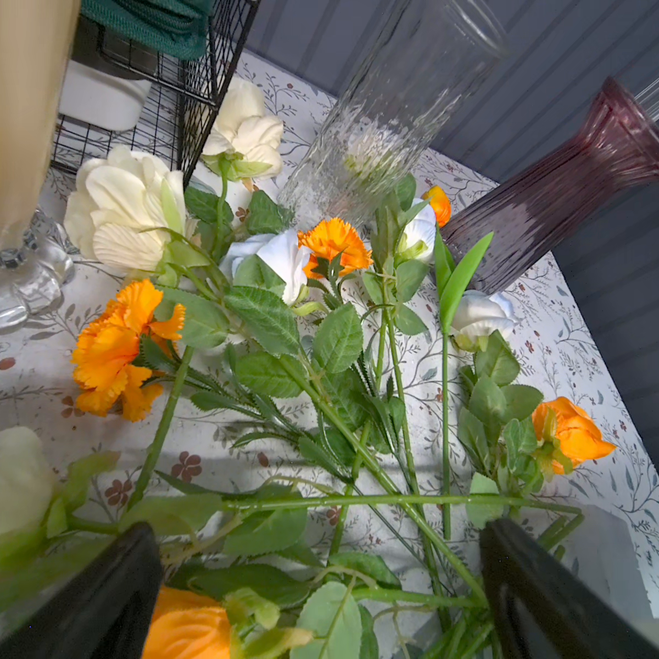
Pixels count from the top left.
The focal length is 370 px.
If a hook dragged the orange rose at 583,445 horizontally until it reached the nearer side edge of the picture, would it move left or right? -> right
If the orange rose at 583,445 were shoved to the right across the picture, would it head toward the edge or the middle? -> the edge
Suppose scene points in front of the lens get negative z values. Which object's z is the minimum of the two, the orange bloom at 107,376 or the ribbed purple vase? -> the ribbed purple vase
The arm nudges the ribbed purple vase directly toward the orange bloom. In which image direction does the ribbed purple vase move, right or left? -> left
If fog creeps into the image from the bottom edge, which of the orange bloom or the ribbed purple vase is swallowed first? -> the orange bloom
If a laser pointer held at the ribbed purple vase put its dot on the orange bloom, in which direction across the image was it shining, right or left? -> left
